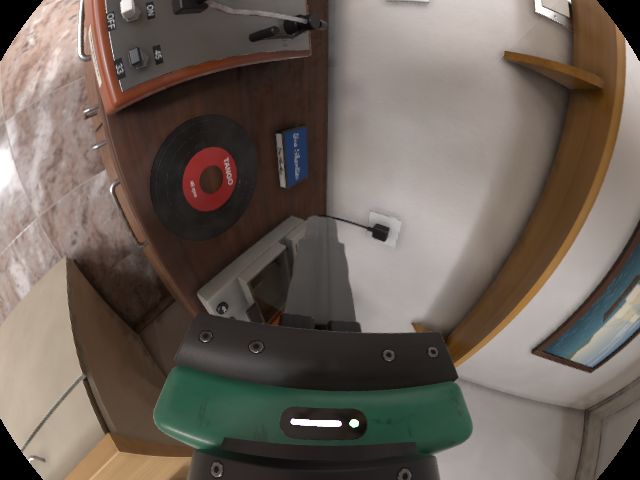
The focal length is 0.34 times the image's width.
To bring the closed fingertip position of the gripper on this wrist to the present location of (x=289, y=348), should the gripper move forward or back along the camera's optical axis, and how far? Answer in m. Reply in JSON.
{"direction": "back", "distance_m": 0.113}

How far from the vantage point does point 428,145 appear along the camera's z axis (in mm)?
373

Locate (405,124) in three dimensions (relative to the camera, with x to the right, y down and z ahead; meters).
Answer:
(0.170, -0.229, 0.375)

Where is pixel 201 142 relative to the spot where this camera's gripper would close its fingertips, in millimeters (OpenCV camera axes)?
(-146, -110, 58)

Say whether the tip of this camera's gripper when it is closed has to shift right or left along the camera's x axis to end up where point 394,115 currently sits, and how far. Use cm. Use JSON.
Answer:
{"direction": "right", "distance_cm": 14.8}

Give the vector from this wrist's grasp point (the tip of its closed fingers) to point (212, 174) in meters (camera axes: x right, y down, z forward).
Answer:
(-0.144, -0.077, 0.094)

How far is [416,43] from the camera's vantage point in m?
0.26

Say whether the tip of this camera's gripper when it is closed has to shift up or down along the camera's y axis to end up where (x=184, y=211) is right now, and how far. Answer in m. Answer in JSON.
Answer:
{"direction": "up", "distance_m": 0.026}

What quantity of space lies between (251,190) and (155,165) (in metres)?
0.17

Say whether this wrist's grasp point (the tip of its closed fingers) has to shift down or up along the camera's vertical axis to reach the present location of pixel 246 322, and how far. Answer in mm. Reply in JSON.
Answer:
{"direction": "down", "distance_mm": 35}

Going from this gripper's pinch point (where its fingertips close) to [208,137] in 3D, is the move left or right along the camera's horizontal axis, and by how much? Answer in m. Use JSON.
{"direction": "left", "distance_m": 0.140}

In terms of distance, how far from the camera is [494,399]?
0.57 metres

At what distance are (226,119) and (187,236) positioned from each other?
6.44 inches

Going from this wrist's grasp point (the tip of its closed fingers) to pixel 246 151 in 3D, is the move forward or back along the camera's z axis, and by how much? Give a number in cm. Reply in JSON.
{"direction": "forward", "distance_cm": 12.7}

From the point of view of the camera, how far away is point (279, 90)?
11.64 inches

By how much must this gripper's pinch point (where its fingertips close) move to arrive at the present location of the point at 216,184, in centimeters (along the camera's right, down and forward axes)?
(-14.3, -6.6, 10.6)

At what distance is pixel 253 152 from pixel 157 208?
165 mm

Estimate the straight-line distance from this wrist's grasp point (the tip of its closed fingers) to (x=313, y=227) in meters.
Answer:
0.02

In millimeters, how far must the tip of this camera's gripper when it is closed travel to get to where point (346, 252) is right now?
510

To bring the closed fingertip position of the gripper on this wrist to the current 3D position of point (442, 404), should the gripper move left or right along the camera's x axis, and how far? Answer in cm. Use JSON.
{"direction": "right", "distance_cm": 3.1}
